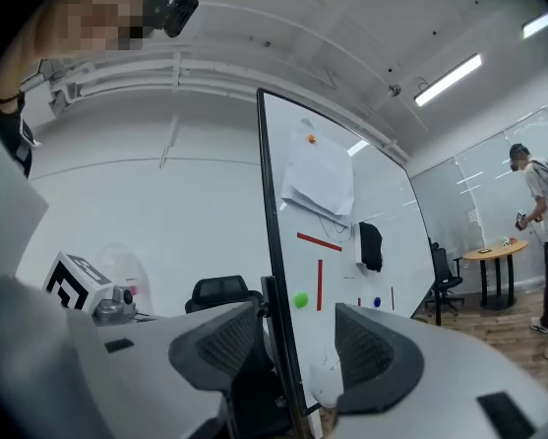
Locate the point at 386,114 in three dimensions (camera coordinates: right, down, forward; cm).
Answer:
(215.3, -216.2, 213.8)

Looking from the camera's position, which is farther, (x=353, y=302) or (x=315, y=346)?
(x=353, y=302)

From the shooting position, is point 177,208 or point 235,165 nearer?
point 177,208

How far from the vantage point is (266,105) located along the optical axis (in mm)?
402

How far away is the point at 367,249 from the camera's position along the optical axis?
0.32m

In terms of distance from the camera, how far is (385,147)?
2.03 meters

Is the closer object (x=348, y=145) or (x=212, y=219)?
(x=348, y=145)

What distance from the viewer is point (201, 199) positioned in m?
1.19

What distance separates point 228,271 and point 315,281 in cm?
94.3

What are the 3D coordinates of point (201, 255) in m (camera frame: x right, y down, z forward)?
(-0.547, 0.260, 1.043)

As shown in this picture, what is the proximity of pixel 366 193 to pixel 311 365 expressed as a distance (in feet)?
1.77

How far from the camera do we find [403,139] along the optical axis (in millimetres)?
2301

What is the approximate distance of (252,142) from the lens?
159.9 centimetres

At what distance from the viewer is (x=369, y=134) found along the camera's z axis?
72.93 inches

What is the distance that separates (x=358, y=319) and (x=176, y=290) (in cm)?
119.7

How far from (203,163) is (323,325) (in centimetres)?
149.3

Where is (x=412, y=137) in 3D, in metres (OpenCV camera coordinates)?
(2.795, -1.791, 2.096)

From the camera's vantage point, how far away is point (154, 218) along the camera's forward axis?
1.00 metres

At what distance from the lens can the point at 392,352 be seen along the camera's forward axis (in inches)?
1.29

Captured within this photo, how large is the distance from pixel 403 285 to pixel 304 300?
0.50 meters

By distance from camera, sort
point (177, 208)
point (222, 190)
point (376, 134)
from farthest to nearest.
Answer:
point (376, 134) > point (222, 190) > point (177, 208)

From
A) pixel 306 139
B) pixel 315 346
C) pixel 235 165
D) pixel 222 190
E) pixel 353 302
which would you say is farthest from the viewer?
pixel 235 165

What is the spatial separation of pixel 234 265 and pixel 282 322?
958 millimetres
